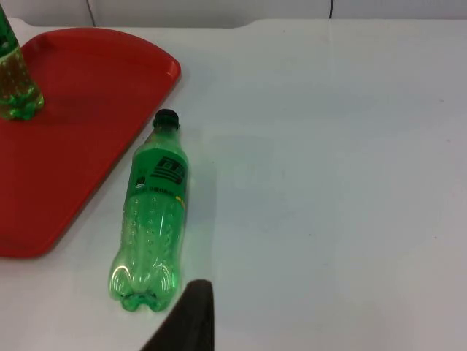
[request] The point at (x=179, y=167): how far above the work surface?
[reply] Its height is 0.046 meters.
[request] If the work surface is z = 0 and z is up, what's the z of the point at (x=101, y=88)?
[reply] Its height is 0.000 meters.
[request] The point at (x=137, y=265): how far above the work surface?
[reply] Its height is 0.042 meters.
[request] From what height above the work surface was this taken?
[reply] The camera is at 0.389 meters.
